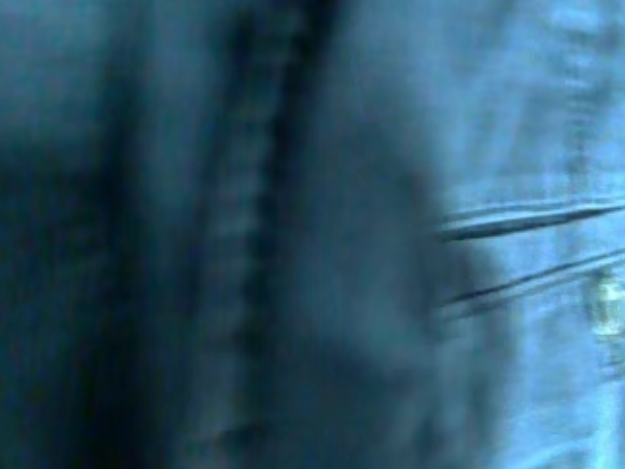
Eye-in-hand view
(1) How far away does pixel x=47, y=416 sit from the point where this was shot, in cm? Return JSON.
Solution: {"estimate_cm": 9.5}
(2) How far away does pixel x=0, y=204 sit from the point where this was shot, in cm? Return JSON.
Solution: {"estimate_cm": 9.5}
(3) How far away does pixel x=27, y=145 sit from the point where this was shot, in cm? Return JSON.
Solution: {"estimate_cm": 9.6}
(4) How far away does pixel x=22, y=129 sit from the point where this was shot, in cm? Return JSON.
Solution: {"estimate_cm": 9.5}
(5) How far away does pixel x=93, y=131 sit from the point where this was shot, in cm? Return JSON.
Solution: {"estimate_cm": 10.0}
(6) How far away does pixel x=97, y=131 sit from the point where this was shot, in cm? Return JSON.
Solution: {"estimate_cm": 10.1}
